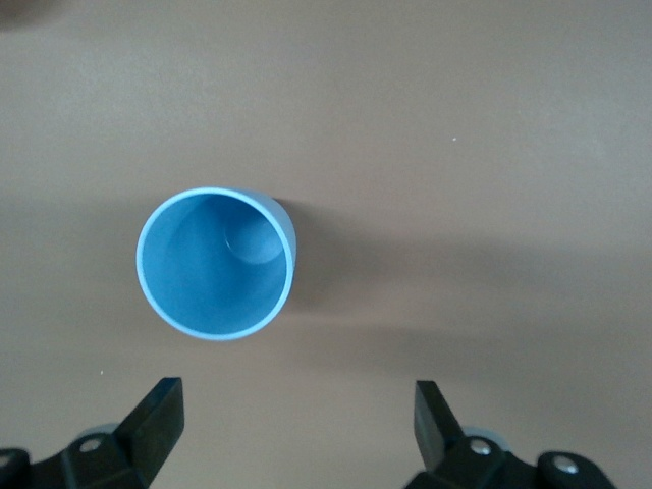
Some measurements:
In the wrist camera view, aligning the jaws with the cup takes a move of 2.7 in to the left and 1.7 in up.
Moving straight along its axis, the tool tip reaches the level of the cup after 5.0 in.
